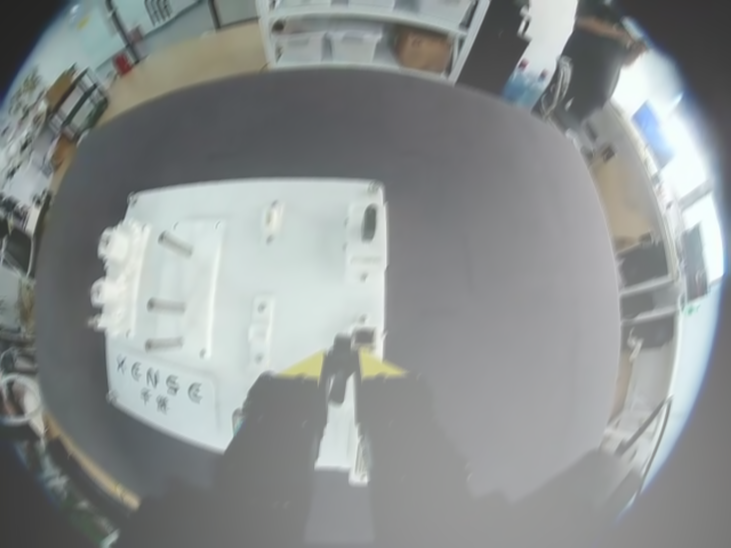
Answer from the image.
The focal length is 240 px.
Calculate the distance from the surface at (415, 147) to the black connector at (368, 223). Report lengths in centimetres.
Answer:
14 cm
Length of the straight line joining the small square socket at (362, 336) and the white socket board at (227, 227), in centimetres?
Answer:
15 cm
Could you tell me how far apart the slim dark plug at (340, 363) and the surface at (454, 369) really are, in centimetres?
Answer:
13 cm
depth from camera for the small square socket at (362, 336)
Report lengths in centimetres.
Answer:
16 cm
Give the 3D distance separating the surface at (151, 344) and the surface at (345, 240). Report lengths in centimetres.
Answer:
17 cm
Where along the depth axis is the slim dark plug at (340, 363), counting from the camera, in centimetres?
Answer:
11 cm
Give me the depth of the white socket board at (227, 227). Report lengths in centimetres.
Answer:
19 cm
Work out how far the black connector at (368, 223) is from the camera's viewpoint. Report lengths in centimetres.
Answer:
15 cm
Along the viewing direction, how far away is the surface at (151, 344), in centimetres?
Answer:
12 cm
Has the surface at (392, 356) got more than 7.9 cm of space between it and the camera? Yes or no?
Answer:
yes
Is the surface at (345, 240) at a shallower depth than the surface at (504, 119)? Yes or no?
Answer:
yes
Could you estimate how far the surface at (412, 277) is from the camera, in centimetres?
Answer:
20 cm
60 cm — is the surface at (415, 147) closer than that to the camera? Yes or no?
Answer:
yes
